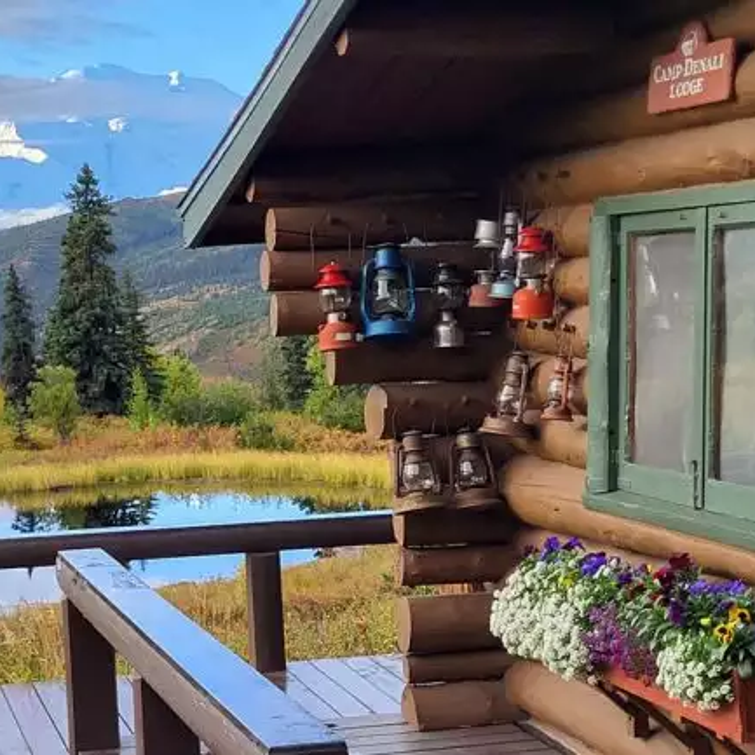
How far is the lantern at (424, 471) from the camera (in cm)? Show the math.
Edge pixels: (410, 431), (422, 509)
Real size: about 30.7 cm
Size in the image = sqrt((422 - 410)^2 + (509 - 431)^2) = 79 px
Focal length: about 1460 px
Distance = focal length * real size / size in the image = 1460 * 30.7 / 79 = 567.4 cm
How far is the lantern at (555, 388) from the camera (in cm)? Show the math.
Edge pixels: (568, 358), (554, 420)
Real size: about 22.6 cm
Size in the image = sqrt((568 - 554)^2 + (420 - 358)^2) = 64 px
Distance = focal length * real size / size in the image = 1460 * 22.6 / 64 = 515.6 cm
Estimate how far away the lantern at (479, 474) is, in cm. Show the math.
Edge pixels: (464, 431), (480, 509)
Real size: about 30.8 cm
Size in the image = sqrt((480 - 464)^2 + (509 - 431)^2) = 80 px
Distance = focal length * real size / size in the image = 1460 * 30.8 / 80 = 562.1 cm
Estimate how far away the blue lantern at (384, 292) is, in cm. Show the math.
Edge pixels: (388, 243), (388, 340)
Real size: about 36.3 cm
Size in the image = 340 - 243 = 97 px
Distance = focal length * real size / size in the image = 1460 * 36.3 / 97 = 546.4 cm
